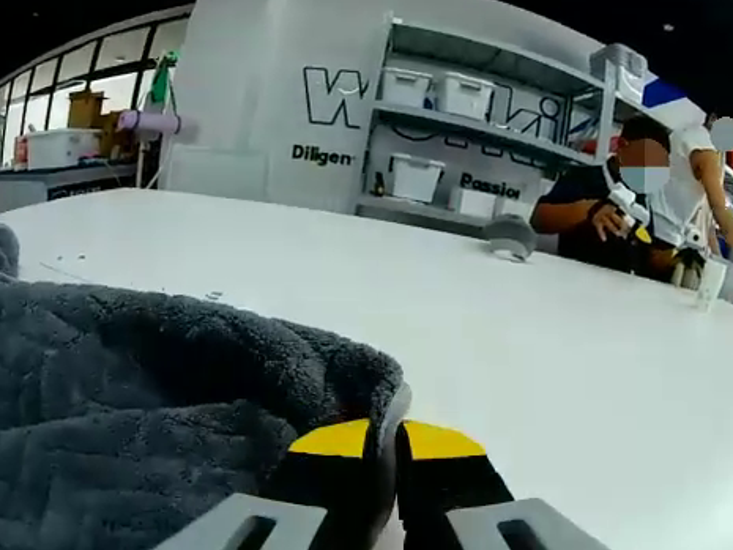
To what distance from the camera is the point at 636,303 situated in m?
0.48

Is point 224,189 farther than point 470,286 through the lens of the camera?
Yes

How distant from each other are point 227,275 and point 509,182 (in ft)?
9.52

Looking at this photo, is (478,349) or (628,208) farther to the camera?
(628,208)

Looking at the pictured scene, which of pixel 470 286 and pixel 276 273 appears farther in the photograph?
pixel 470 286

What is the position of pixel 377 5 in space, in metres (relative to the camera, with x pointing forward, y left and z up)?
(2.141, -0.056, 2.301)

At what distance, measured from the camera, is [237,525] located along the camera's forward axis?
0.05m

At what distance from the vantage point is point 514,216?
740 millimetres

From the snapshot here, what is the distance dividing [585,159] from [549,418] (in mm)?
2513

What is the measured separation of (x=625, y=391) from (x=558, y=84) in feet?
9.45

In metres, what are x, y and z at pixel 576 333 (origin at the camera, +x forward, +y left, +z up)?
(0.326, -0.242, -0.071)

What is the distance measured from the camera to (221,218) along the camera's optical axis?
0.61 meters

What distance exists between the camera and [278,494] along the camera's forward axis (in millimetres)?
64

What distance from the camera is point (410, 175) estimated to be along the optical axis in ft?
7.06

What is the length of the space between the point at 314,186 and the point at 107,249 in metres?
2.42

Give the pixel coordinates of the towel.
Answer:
(117, 408)

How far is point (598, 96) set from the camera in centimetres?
200.9

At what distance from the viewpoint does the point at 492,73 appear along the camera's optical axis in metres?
2.33
